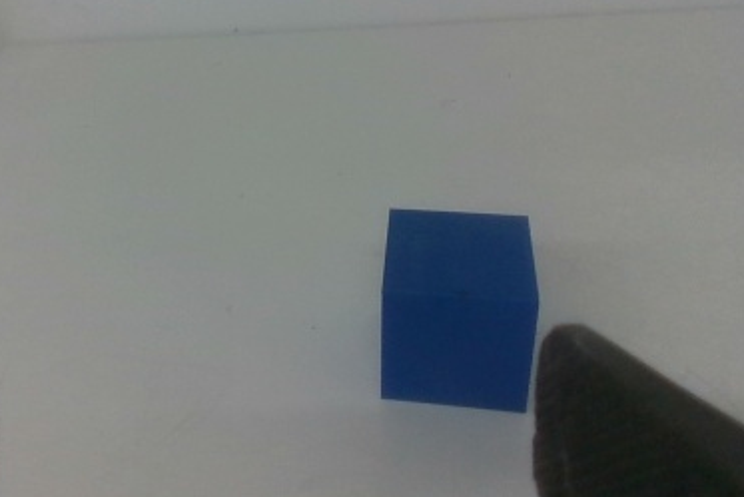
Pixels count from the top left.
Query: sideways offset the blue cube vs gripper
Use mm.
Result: 69 millimeters to the right.
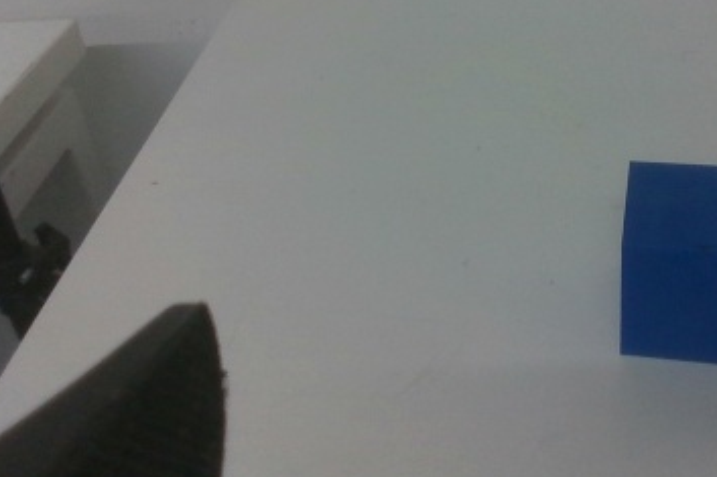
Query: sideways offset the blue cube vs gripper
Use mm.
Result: 70 millimeters to the right.
